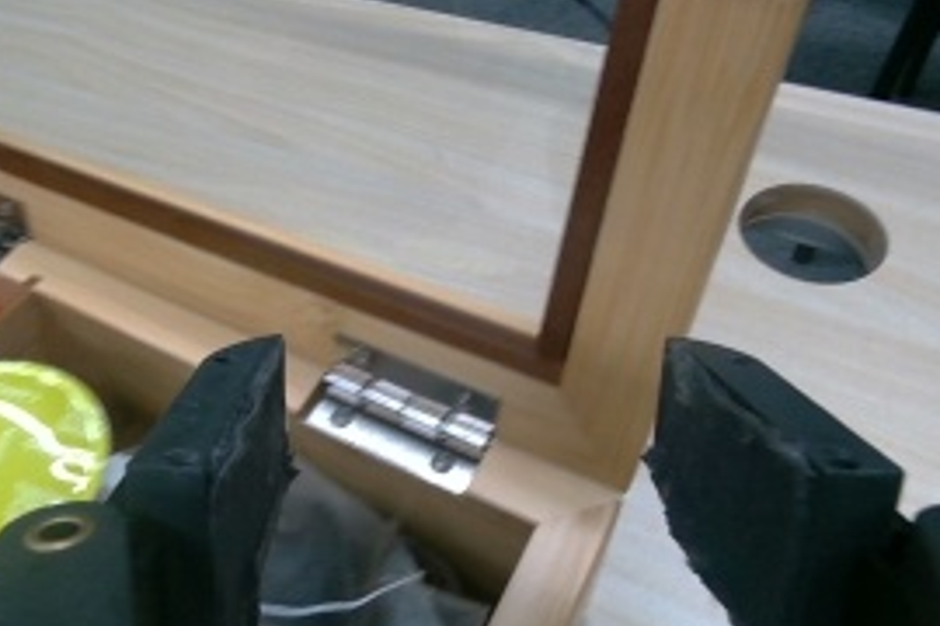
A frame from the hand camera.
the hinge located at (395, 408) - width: 20 millimetres
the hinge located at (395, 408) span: 38 millimetres
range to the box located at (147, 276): 184 millimetres
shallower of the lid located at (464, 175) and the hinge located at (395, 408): the hinge
